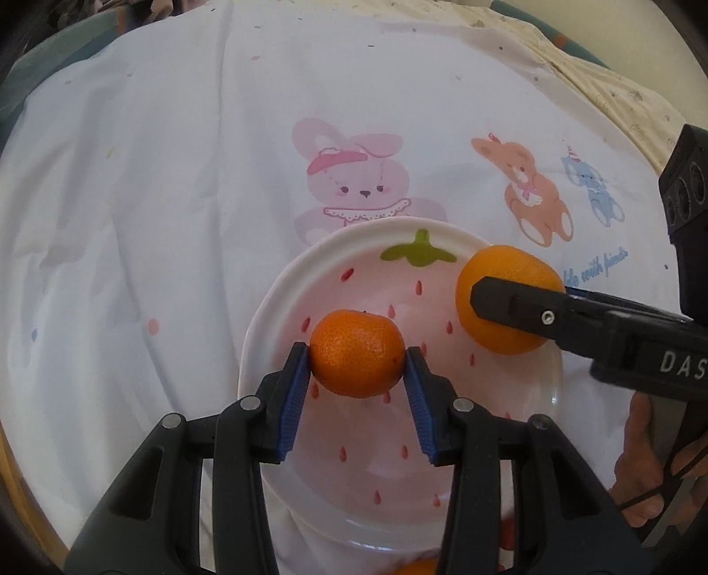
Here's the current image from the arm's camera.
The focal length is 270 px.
The straight-line distance between the smaller mandarin @ [356, 354] and the white bedsheet @ [176, 186] is 6.8 in.
From where the picture was taken, the white bedsheet @ [176, 186] is about 6.2 in away.
The z-distance from the camera to the smaller mandarin @ [356, 354] is 4.1 in.
In camera coordinates, the surface at [375, 56] has a depth of 10.8 in.
The distance from the camera to the strawberry-patterned bowl @ [283, 309] is 5.5 in.
The camera depth at the surface at [277, 410] is 2.9 in.
The distance from the camera to the surface at [233, 186] is 6.6 in.
Measured from the camera, the surface at [347, 504] is 4.3 in away.
